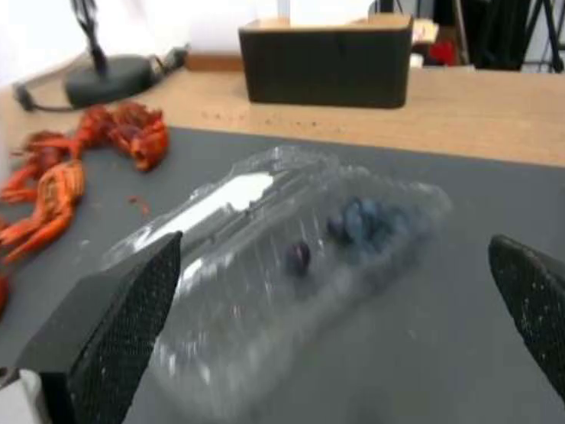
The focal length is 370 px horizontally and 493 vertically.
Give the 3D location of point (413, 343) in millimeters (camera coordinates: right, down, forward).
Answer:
(83, 63, 229)

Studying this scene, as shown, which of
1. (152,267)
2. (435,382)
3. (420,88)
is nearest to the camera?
(152,267)

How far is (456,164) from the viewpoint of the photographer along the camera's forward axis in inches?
14.79

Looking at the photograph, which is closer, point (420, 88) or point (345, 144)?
point (345, 144)

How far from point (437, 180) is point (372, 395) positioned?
0.682 ft

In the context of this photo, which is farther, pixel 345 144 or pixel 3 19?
pixel 3 19

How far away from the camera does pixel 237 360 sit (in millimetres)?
235

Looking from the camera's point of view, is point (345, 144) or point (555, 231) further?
point (345, 144)

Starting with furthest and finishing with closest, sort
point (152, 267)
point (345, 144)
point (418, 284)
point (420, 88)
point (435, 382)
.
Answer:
point (420, 88), point (345, 144), point (418, 284), point (435, 382), point (152, 267)

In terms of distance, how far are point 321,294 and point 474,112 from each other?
0.33m

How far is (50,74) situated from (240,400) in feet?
2.48

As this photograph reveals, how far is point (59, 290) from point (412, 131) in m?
0.38

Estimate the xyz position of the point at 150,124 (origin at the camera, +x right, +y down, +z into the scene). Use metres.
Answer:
(-0.160, -0.079, 0.466)

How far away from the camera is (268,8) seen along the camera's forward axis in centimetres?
64.6

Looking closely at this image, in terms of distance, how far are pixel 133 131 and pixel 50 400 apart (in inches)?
16.12

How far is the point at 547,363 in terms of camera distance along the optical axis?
0.302 feet

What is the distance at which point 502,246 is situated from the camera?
11.2 cm

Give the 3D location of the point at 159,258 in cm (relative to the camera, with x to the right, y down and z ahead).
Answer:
(-3.4, 1.0, 10.5)

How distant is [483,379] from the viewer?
0.21 m

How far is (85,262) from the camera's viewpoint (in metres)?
0.32

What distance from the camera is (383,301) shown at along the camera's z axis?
25.7 cm

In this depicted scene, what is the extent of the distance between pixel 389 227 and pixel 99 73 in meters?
0.56

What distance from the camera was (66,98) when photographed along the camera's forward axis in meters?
0.65
